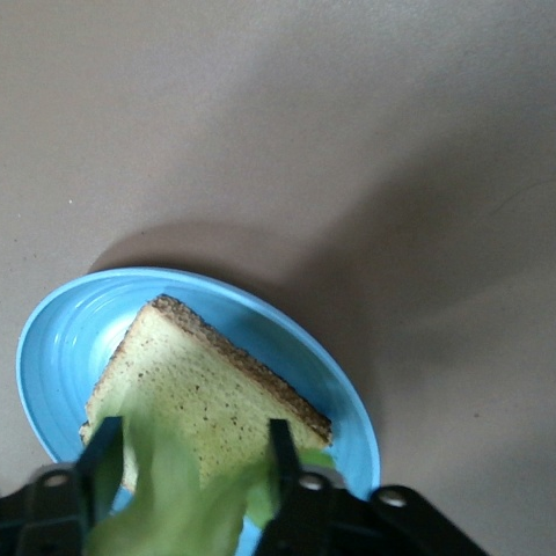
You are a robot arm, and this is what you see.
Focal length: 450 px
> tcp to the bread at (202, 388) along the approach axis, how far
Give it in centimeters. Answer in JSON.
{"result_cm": 4.9}
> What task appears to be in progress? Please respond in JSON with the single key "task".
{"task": "placing a lettuce leaf on a slice of bread, apparently to make a sandwich"}
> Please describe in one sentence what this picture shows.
A black gripper holds a leafy green item resembling lettuce over a slice of bread on a blue plate, which rests on a plain greyish-beige surface.
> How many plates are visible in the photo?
There is one plate visible.
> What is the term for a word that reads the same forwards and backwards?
Such a word is called a palindrome.
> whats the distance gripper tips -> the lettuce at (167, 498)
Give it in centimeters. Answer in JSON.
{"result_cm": 2.1}
